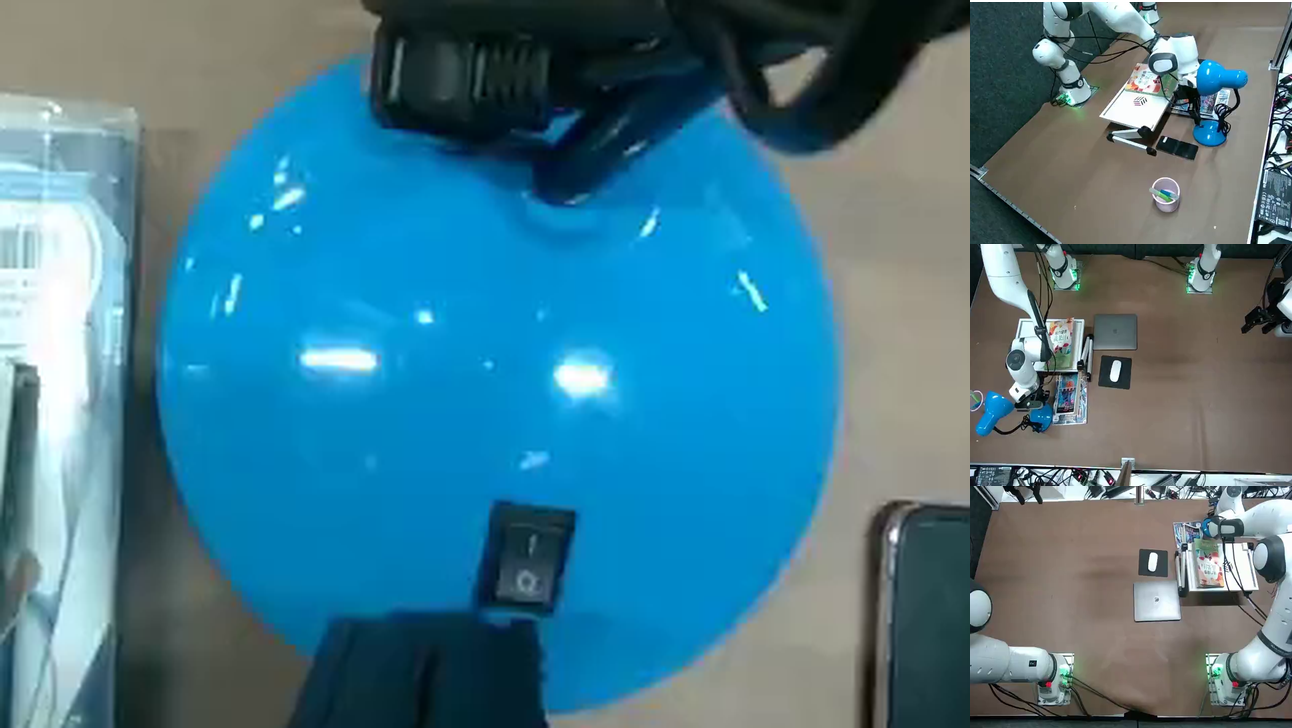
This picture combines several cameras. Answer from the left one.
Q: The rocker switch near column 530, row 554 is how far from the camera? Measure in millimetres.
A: 178
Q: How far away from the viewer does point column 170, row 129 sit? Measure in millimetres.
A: 208
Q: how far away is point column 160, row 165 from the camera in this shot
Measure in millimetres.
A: 207
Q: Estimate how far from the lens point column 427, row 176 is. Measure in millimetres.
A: 201
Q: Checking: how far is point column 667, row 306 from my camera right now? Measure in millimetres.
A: 211
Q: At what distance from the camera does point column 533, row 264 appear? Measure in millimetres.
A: 205
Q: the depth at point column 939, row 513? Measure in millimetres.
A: 226
